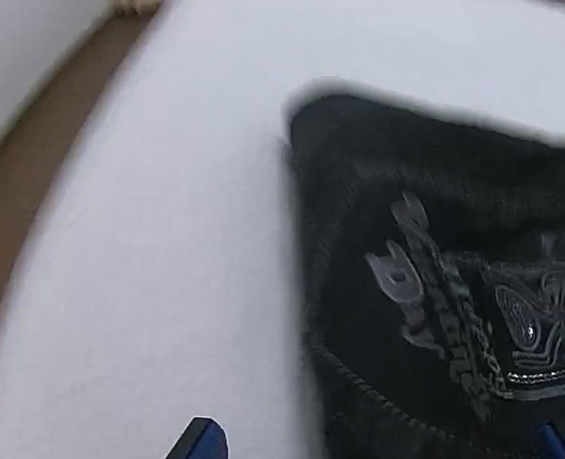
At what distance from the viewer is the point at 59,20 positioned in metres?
1.672

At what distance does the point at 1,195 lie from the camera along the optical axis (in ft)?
4.433

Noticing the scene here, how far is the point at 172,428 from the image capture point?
156 mm

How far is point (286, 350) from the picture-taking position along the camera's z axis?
180 mm

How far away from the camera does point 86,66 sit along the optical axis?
196.3cm

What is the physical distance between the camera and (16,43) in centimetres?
138.2

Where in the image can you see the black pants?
(518, 358)

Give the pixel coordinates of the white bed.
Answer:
(142,279)
